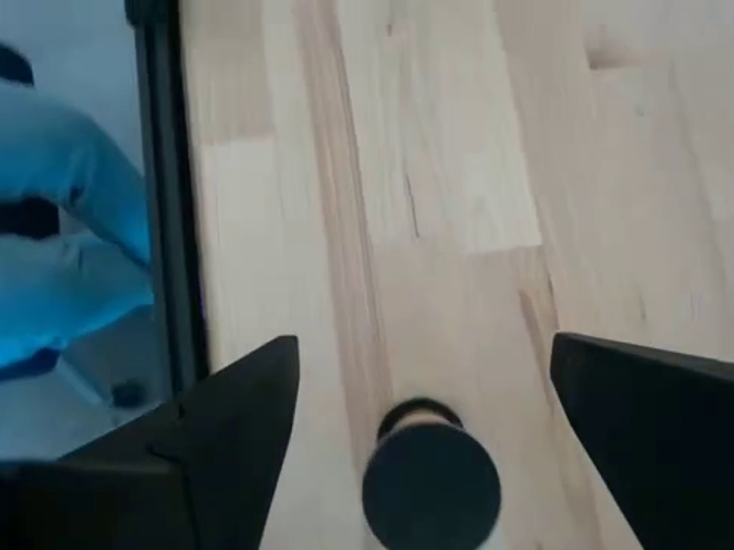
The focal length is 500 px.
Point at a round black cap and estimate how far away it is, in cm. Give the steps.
Position in the image: (431, 482)
Edge pixels: (364, 473), (497, 473)
Apparent size = 497 - 364 = 133 px
Real size: about 4.4 cm
Distance = focal length * real size / apparent size = 500 * 4.4 / 133 = 16.5 cm
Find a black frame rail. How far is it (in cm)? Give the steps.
Position in the image: (161, 184)
Edge pixels: (151, 197), (193, 193)
Apparent size = sqrt((193 - 151)^2 + (197 - 193)^2) = 42 px
Real size: about 2.3 cm
Distance = focal length * real size / apparent size = 500 * 2.3 / 42 = 27.4 cm
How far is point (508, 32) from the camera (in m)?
0.293
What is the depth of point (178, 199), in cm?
28.3
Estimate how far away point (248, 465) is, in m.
0.078
